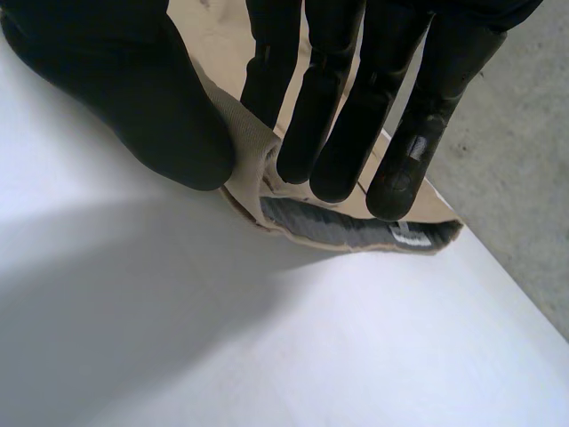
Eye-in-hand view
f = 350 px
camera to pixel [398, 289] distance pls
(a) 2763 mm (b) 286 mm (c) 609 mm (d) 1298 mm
b
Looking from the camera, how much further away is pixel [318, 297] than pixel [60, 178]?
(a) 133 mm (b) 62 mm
b
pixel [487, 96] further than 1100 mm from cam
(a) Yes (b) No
b
